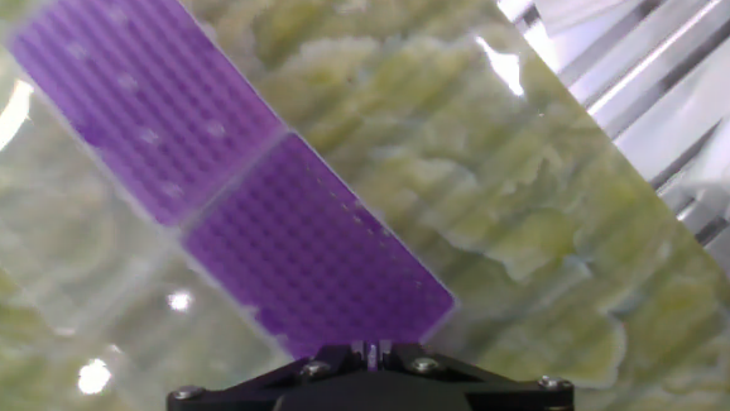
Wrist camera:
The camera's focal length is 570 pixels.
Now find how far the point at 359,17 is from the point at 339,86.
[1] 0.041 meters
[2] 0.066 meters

[1] 0.041 meters

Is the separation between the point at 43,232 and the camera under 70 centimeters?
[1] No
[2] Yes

[2] Yes

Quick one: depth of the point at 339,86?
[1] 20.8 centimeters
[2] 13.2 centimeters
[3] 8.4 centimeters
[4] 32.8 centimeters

[4] 32.8 centimeters

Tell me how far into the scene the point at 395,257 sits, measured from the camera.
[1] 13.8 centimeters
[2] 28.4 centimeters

[2] 28.4 centimeters

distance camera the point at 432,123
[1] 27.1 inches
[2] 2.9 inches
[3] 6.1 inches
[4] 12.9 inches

[4] 12.9 inches

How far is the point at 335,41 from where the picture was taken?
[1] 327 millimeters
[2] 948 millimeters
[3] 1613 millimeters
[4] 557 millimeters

[1] 327 millimeters

